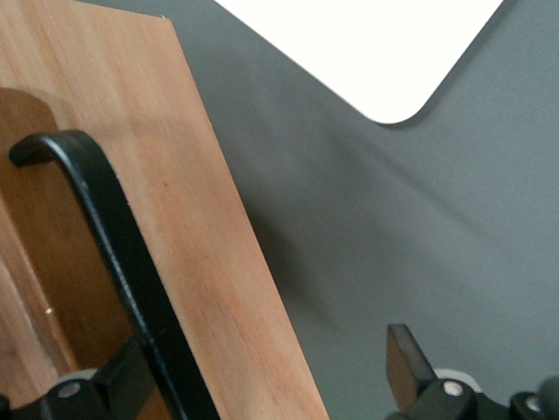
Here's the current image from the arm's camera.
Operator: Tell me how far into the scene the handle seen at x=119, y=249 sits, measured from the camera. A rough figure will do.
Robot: 12 cm
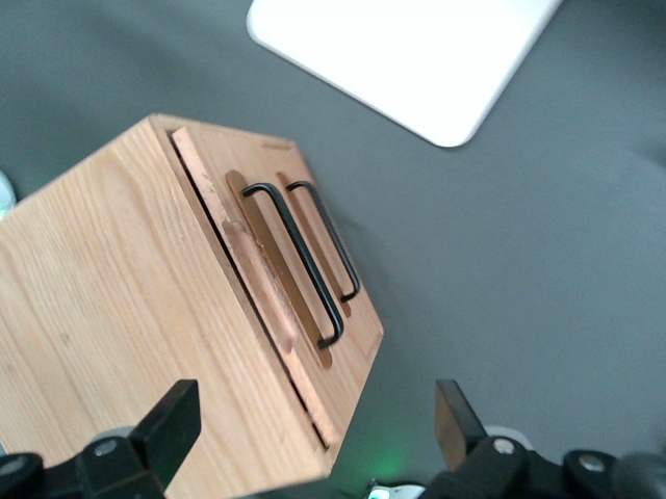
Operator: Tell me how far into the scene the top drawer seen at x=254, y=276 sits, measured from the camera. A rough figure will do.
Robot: 34 cm
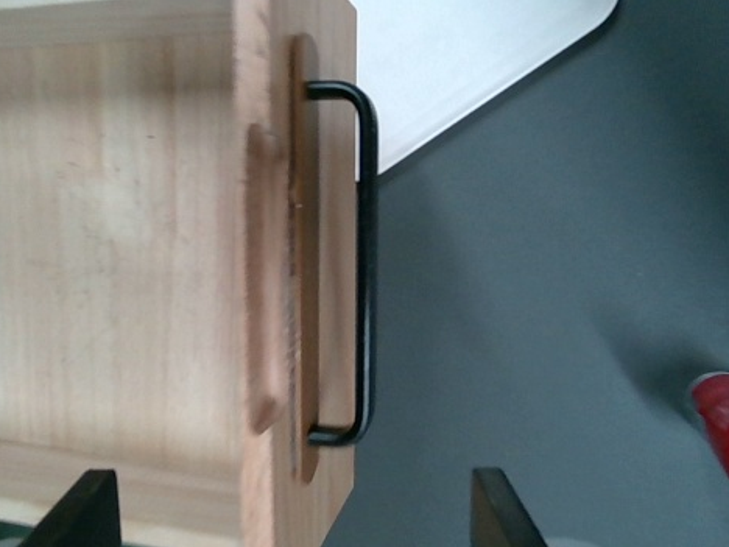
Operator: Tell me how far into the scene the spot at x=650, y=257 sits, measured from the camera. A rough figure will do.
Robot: 48 cm
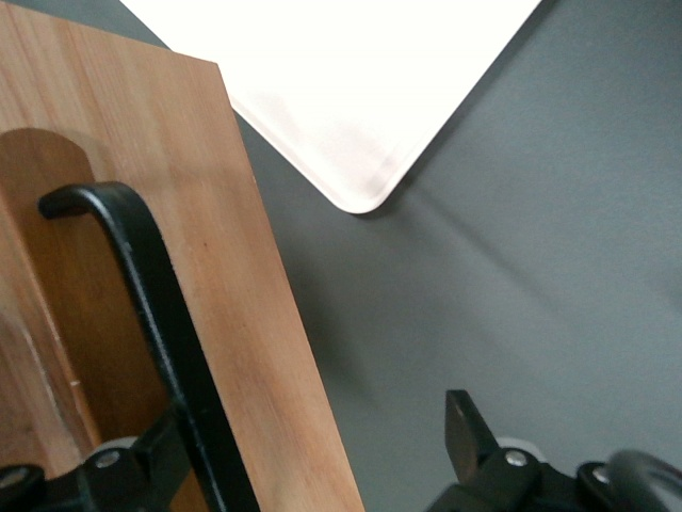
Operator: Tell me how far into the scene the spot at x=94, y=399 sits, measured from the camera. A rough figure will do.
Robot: 13 cm
